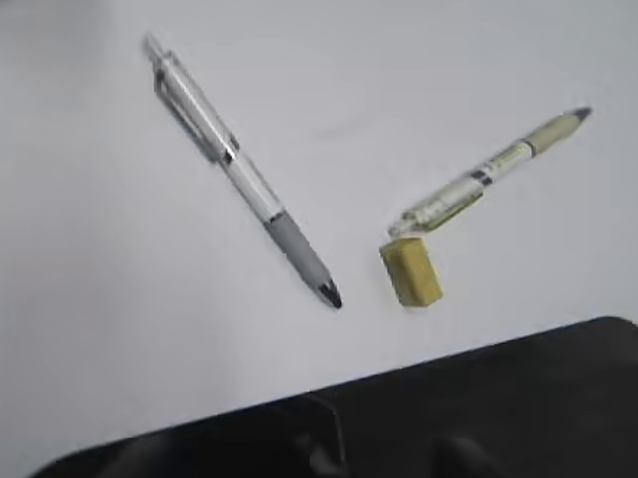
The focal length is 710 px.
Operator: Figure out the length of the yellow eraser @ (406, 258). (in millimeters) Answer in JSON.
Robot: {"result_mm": 34}
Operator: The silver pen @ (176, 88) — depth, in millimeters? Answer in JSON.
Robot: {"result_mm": 299}
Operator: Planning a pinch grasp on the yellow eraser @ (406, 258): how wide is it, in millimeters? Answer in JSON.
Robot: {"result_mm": 20}
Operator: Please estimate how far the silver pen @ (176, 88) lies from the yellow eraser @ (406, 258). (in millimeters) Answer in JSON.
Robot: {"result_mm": 128}
